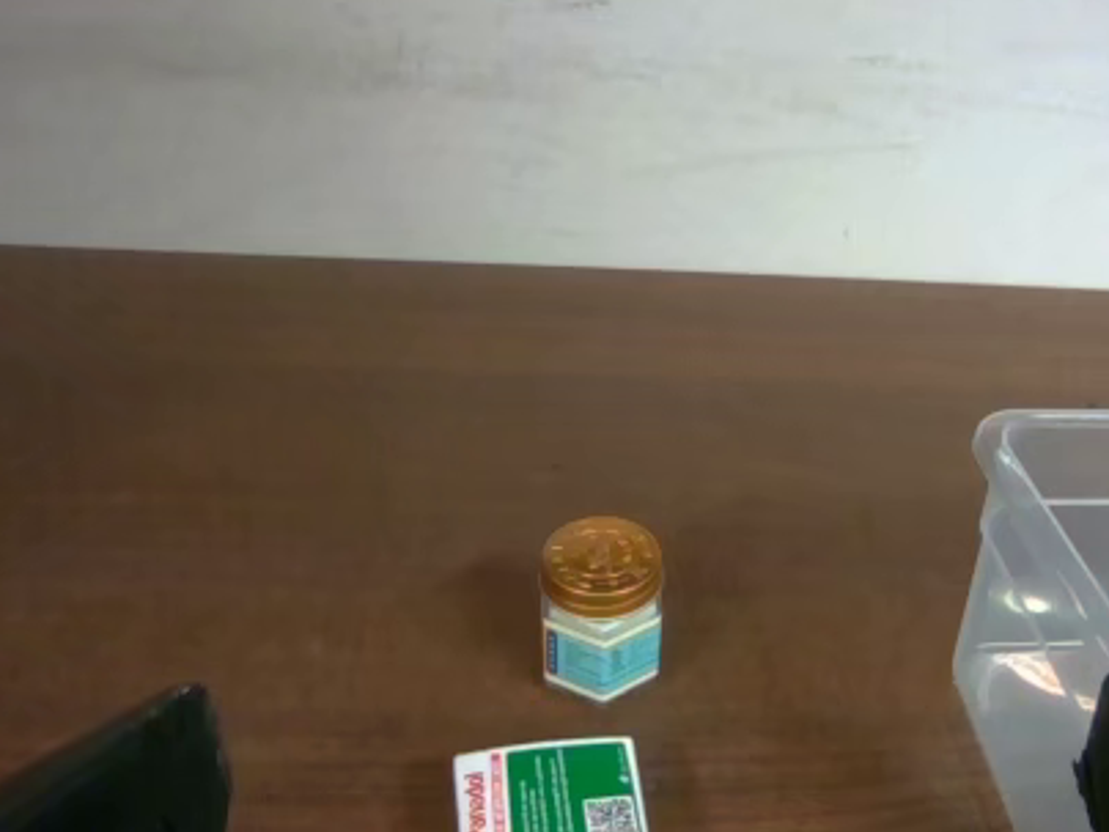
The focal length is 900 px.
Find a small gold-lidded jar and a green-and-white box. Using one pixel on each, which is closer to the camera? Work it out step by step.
Small gold-lidded jar: pixel (602, 605), depth ≈ 27.7 cm
Green-and-white box: pixel (558, 825), depth ≈ 23.1 cm
Compare the depths: 23.1 < 27.7
Closer to the camera: green-and-white box
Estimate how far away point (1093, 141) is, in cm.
58.7
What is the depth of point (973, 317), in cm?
58.8
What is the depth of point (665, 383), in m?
0.494
